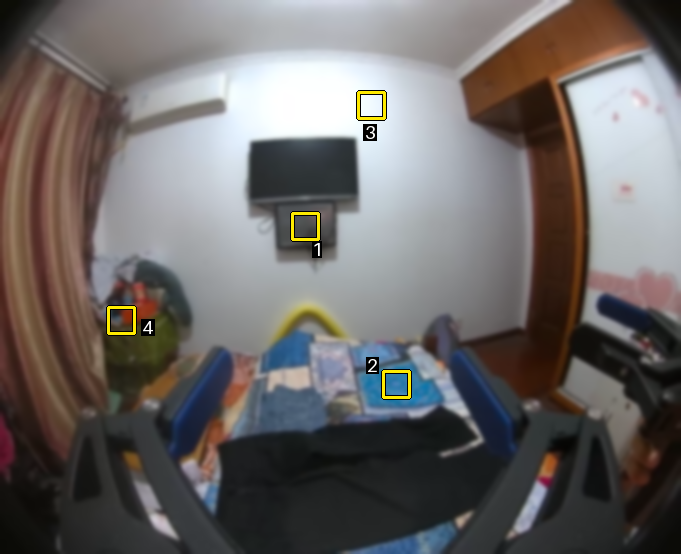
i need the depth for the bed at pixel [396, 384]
0.84m

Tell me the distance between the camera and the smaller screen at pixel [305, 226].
1.67m

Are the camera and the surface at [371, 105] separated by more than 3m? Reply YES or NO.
NO

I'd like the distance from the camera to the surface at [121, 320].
1.17m

